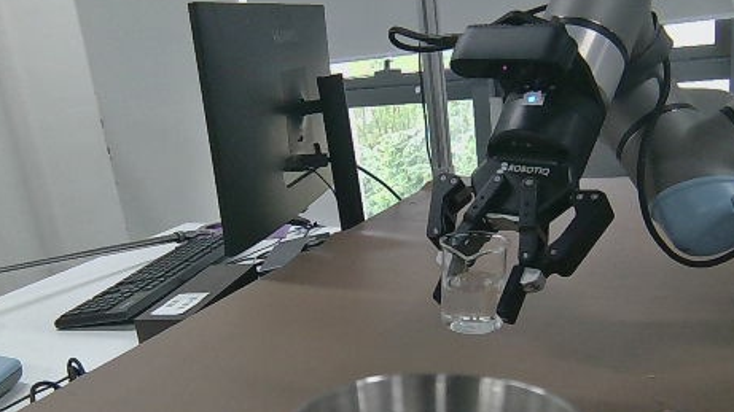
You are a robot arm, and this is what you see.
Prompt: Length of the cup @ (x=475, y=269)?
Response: It comes to about 72 mm.

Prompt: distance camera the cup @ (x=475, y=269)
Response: Its depth is about 505 mm.

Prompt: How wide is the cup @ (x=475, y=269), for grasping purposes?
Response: Roughly 43 mm.

